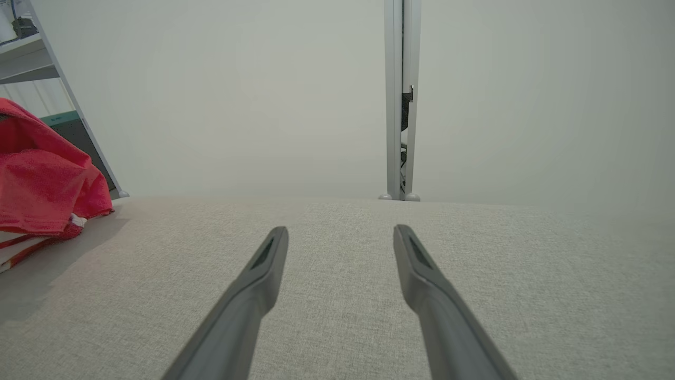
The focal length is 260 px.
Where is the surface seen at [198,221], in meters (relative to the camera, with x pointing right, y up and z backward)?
(-0.200, -0.048, -0.379)

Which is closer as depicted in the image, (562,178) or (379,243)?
(379,243)

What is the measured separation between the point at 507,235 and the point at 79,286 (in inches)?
18.69

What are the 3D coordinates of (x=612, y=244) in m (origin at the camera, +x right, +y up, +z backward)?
(0.295, -0.059, -0.267)

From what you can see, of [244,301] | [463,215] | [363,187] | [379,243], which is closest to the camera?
[244,301]

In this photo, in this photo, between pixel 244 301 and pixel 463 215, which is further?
pixel 463 215

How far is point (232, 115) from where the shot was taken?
67.1 centimetres

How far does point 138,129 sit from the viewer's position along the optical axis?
76.6 cm

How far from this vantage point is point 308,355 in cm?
18.3

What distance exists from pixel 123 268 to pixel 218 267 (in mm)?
120

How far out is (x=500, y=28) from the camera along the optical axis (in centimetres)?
45.6

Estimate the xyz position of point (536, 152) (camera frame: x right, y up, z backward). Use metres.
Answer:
(0.412, 0.076, -0.531)

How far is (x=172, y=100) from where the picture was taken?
0.695 meters

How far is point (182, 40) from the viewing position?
2.014ft

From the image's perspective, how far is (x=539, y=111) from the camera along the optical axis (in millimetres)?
496

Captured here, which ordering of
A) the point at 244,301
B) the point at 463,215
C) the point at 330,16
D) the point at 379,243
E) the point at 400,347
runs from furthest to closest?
the point at 330,16 → the point at 463,215 → the point at 379,243 → the point at 400,347 → the point at 244,301

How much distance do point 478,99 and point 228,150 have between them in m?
0.623

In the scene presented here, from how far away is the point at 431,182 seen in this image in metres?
0.631

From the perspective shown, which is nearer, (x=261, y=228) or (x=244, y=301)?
(x=244, y=301)

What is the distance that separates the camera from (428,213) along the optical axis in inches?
13.80

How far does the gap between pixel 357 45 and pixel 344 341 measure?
0.530 m

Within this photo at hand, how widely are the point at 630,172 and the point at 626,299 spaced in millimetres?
474

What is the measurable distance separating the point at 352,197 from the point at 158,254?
463 millimetres
